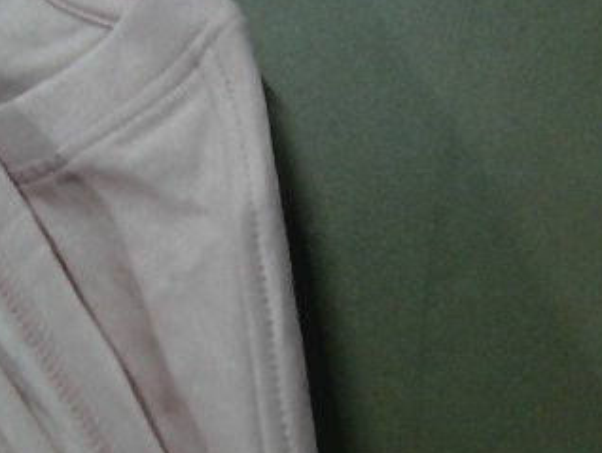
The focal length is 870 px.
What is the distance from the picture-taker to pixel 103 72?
0.206 m

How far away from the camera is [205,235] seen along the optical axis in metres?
0.190

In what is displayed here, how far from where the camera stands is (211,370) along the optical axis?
0.597 ft

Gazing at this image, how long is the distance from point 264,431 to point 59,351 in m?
0.052

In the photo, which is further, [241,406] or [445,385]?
[445,385]

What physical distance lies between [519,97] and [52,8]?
0.113 meters

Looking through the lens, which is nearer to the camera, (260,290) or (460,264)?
(260,290)

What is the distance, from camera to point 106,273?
7.81 inches

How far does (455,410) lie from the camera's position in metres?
0.195

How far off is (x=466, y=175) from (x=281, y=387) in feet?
0.216

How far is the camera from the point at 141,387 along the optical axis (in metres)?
0.187

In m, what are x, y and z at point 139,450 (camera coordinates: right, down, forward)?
(-0.034, 0.047, 0.179)

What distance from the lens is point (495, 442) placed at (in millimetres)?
194

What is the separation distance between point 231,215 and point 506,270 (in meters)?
0.061

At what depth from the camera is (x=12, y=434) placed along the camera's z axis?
189 millimetres

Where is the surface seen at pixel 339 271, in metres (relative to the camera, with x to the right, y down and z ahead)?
(0.009, 0.010, 0.201)

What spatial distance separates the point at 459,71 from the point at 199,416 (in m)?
0.095

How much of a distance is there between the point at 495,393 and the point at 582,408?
1.8 centimetres

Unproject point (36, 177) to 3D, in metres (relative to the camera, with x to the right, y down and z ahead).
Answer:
(-0.064, -0.012, 0.207)

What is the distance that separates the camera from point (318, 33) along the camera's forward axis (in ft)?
0.676
